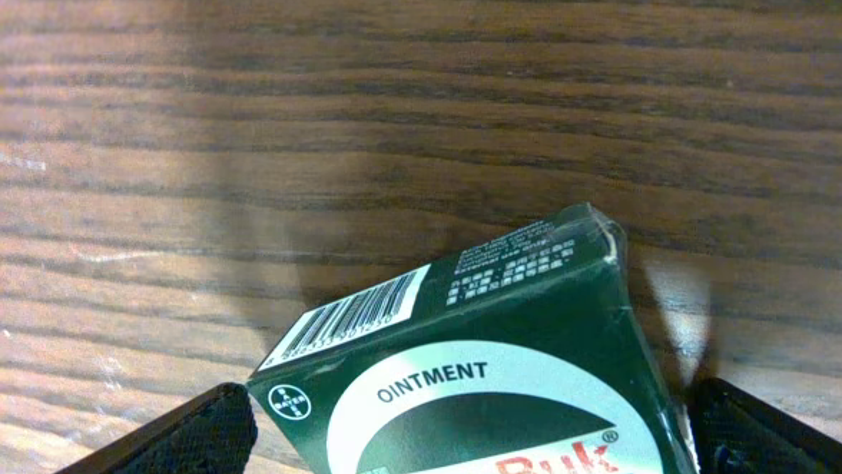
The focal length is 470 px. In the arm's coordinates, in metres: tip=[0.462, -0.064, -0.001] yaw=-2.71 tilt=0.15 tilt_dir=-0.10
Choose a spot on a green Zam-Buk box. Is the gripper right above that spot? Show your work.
Green Zam-Buk box: pixel (463, 384)
Going straight down, the gripper lands at: (457, 405)
Gap right in the image ≈ 0.004 m
Gap up in the image ≈ 0.020 m
Image right, in the arm's axes = (cos(yaw), sin(yaw)) = (cos(-2.71), sin(-2.71)) = (-0.908, -0.418)
Image up, in the arm's axes = (-sin(yaw), cos(yaw)) = (0.418, -0.908)
Move = gap right × image right + gap up × image up = 0.004 × (-0.908, -0.418) + 0.020 × (0.418, -0.908) = (0.005, -0.020) m
Goal = tip + move = (0.462, -0.064) + (0.005, -0.020) = (0.467, -0.084) m
Distance to move = √(0.005² + (-0.020)²) = 0.021 m
Lined up (within 0.02 m)? 0.021 ≥ 0.02, so no
